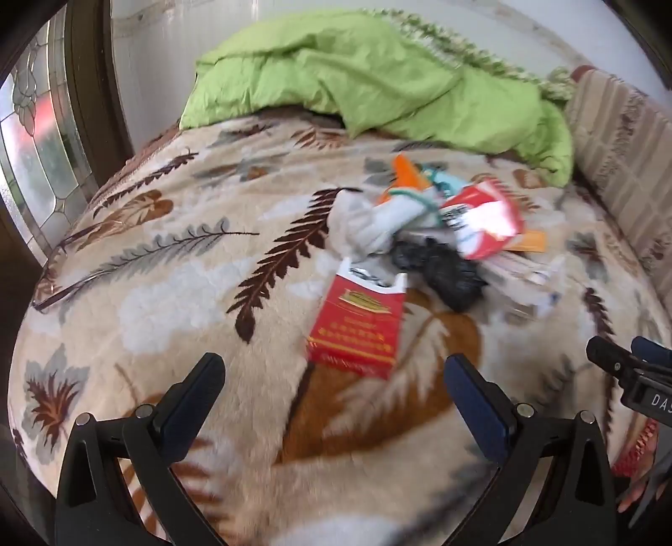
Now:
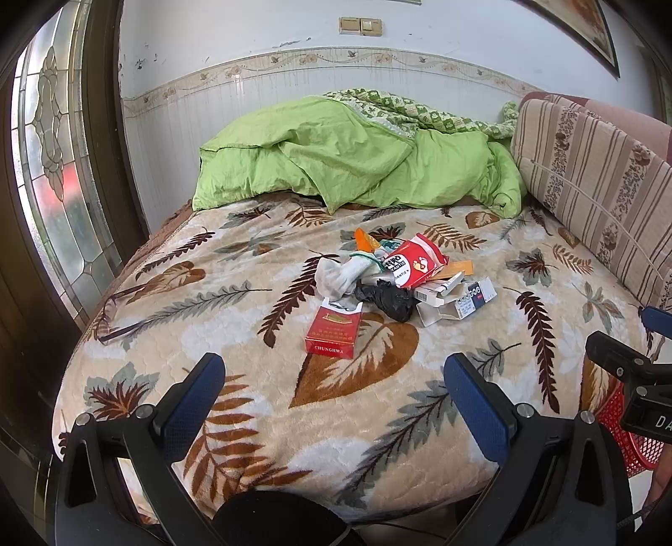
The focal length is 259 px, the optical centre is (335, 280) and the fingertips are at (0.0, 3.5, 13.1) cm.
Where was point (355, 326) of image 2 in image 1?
[395, 320]
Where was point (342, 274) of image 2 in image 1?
[375, 223]
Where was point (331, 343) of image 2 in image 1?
[352, 354]
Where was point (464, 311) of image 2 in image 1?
[540, 307]
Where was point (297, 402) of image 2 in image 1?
[286, 457]
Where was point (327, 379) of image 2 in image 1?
[341, 418]
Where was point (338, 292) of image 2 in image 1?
[365, 249]
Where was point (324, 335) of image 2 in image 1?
[341, 336]
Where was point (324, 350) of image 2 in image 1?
[340, 364]
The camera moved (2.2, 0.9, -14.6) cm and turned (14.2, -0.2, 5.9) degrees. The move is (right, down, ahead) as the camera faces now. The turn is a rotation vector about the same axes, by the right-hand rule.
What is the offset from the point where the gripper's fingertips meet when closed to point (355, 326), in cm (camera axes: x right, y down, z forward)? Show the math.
Match in image 1: (395, 320)
Lens distortion: small
Without the rotation = (395, 320) rotated by (-14.2, 0.2, -5.9) degrees = (408, 383)
Parallax in y = 383 - 326 = 57 px
Pixels from centre = 383 - 280 = 103 px
Depth = (focal length · move down - pixels from centre · move ahead) / parallax = (259 · 0.9 - 103 · (-14.6)) / 57 = (233.1 - (-1503.8)) / 57 = 1736.9 / 57 = 30.5 cm
Right of the camera = (x - centre x) · depth / focal length = (355 - 335) · 30.5 / 259 = 2.4 cm
Down from the camera = (y - centre y) · depth / focal length = (326 - 280) · 30.5 / 259 = 5.4 cm
From the fingertips = (right, down, depth) - fingertips = (2.4, 5.4, 30.5) - (0.0, 3.5, 13.1) = (2.4, 1.9, 17.4) cm
Is that point where the fingertips would close? no
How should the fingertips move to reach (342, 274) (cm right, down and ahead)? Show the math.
Match in image 1: (375, 223)
Lens distortion: small
Without the rotation = (375, 223) rotated by (-14.2, 0.2, -5.9) degrees = (372, 284)
Parallax in x = 372 - 342 = 30 px
Pixels from centre = 372 - 335 = 37 px
Depth = (focal length · move right - pixels from centre · move ahead) / parallax = (259 · 2.2 - 37 · (-14.6)) / 30 = (569.8 - (-540.2)) / 30 = 1110 / 30 = 37.0 cm
Right of the camera = (x - centre x) · depth / focal length = (342 - 335) · 37.0 / 259 = 1.0 cm
Down from the camera = (y - centre y) · depth / focal length = (274 - 280) · 37.0 / 259 = -0.9 cm
From the fingertips = (right, down, depth) - fingertips = (1.0, -0.9, 37.0) - (0.0, 3.5, 13.1) = (1.0, -4.4, 23.9) cm
Is that point where the fingertips would close? no
